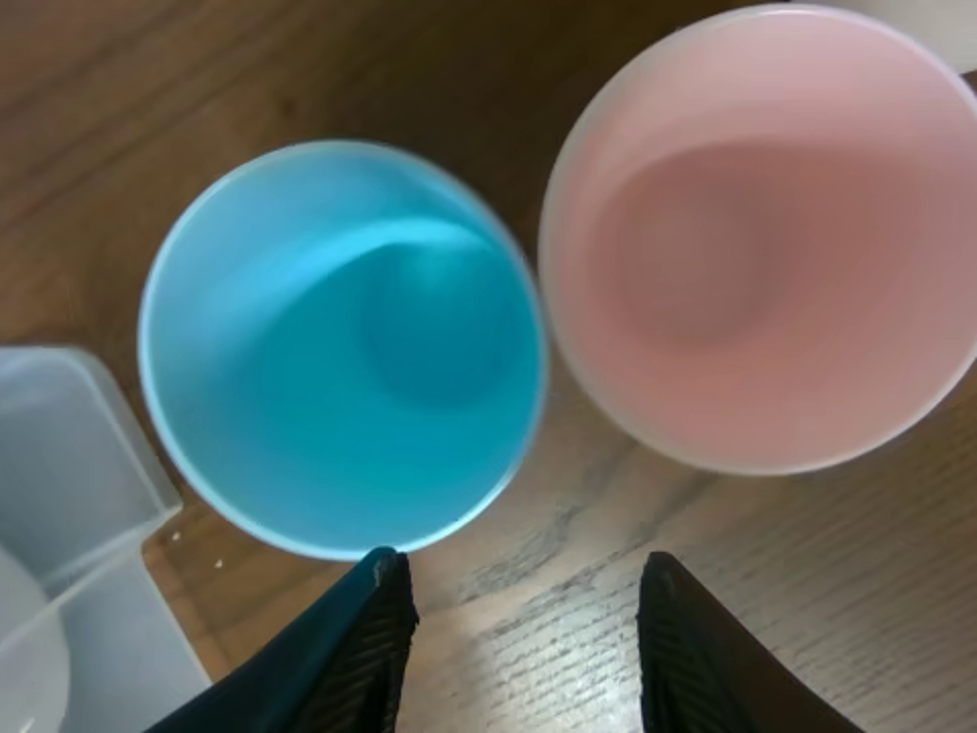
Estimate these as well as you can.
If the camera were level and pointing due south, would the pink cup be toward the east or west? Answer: west
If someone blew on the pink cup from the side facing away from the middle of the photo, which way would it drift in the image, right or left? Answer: left
